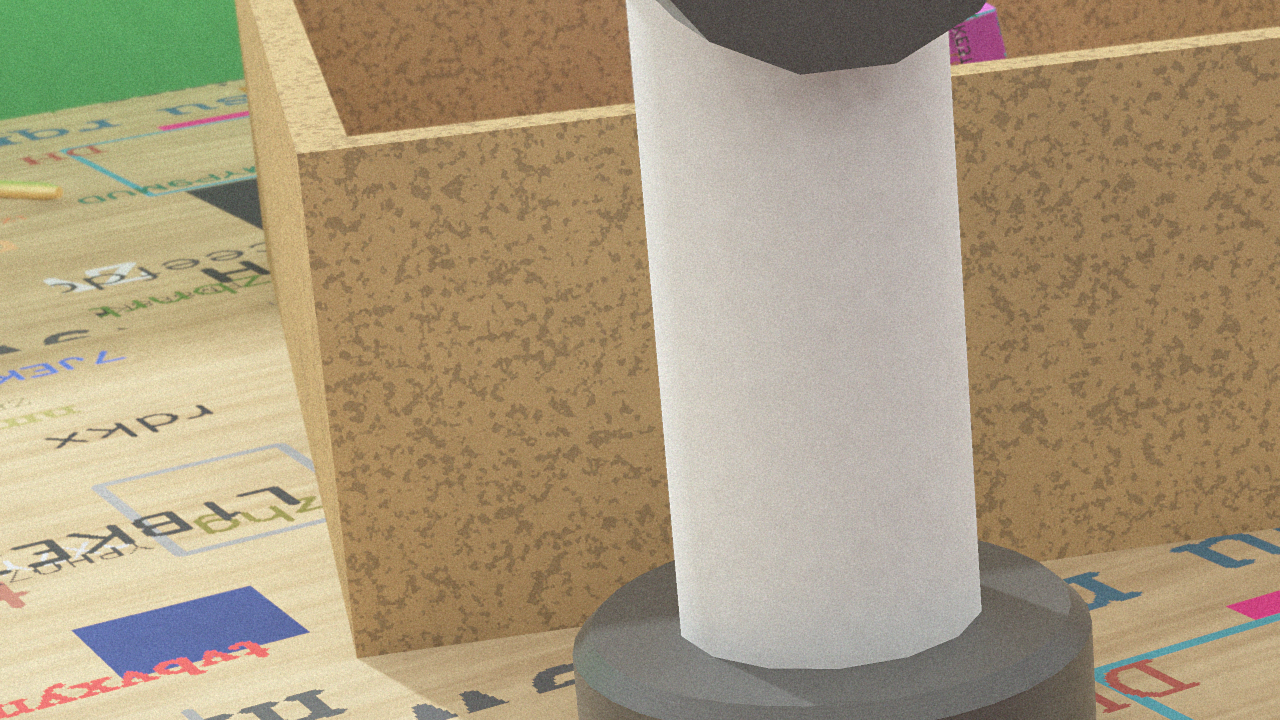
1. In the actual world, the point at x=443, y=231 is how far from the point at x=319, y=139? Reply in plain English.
That's roughly 35 mm.
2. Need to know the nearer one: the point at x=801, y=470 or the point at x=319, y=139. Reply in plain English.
It looks like the point at x=801, y=470 is nearer.
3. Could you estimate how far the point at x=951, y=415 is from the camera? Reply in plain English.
Looks like 588 mm.
